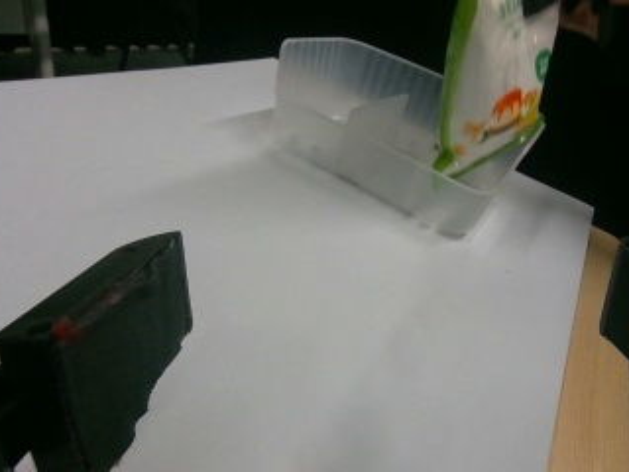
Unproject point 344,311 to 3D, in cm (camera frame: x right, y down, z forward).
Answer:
(1.9, 4.6, 25.9)

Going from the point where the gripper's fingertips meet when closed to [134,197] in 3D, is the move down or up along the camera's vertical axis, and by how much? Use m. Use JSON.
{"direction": "up", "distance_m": 0.034}

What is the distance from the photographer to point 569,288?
1.099ft

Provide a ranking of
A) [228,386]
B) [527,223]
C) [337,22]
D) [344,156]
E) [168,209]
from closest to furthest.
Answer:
[228,386] < [168,209] < [344,156] < [527,223] < [337,22]

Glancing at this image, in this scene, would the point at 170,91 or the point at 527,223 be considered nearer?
the point at 527,223

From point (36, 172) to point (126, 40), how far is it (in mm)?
2361

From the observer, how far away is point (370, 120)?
1.351 ft

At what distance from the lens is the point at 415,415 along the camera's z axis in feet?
0.69

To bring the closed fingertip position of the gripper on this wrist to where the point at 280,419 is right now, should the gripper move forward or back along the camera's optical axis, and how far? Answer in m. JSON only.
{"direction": "forward", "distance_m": 0.084}

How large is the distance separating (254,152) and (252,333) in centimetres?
21.4

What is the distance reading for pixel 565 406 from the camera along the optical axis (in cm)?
23.4

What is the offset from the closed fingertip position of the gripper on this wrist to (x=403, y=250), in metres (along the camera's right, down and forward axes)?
(0.049, 0.004, 0.214)

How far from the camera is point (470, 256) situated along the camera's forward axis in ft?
1.12

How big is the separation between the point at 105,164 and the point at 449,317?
0.27 meters

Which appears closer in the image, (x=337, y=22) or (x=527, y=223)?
(x=527, y=223)

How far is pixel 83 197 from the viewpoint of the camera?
0.965ft

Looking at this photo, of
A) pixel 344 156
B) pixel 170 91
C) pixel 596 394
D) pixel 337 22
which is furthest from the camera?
pixel 337 22

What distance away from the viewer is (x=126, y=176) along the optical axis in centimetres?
32.4

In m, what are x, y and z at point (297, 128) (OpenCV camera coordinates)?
(-0.014, -0.098, 0.396)

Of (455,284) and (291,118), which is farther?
(291,118)

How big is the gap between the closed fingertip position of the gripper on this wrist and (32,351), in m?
0.08

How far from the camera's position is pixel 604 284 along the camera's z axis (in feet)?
1.16

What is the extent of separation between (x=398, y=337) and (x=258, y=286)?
0.09 meters

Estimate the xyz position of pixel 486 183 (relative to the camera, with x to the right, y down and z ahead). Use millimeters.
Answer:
(146, -44, 349)

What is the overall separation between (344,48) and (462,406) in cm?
38.3

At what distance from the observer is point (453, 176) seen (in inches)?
13.53

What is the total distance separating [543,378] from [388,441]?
11.8 cm
